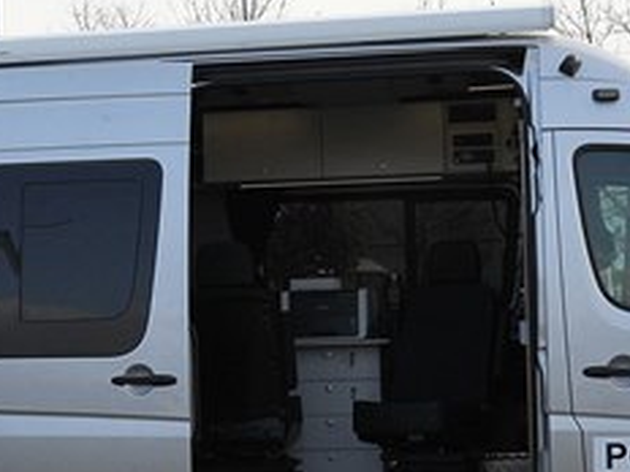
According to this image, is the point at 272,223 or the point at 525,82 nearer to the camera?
the point at 525,82

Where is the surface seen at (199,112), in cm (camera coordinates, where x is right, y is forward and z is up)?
(-60, 791, 64)

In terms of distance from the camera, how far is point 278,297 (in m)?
7.97

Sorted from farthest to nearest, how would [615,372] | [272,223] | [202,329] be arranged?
1. [272,223]
2. [202,329]
3. [615,372]

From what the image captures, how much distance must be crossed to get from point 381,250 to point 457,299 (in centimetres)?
104

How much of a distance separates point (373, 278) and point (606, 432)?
110 inches

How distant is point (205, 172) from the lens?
825 cm

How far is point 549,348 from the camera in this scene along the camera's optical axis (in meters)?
5.99

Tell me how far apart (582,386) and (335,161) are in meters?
2.77

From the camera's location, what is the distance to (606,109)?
6.19m

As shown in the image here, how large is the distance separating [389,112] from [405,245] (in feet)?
2.83

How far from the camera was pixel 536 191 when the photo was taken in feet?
20.2

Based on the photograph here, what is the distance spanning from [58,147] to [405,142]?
243cm

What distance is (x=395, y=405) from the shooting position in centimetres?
736

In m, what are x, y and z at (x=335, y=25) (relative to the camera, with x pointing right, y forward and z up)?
(0.09, 6.38, 0.88)

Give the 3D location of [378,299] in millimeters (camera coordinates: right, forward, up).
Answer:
(351, 8321, -351)

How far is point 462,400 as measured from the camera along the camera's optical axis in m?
7.61

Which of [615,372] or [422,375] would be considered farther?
[422,375]

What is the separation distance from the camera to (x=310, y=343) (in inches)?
318

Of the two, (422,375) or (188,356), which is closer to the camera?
(188,356)

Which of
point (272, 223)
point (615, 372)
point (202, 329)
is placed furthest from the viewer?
point (272, 223)

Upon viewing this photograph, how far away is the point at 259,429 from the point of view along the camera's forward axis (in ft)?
24.4

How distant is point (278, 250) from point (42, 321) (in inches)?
104
